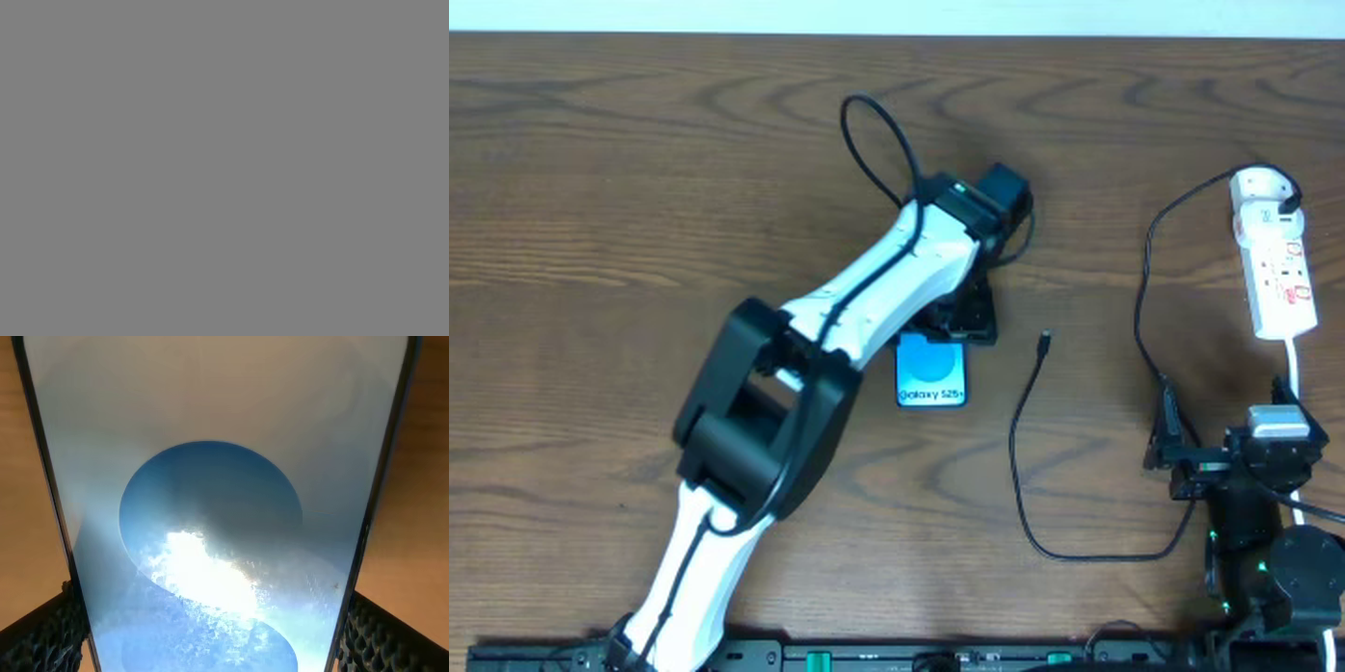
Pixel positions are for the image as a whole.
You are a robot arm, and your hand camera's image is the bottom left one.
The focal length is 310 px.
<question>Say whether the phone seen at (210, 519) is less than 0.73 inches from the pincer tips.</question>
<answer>no</answer>
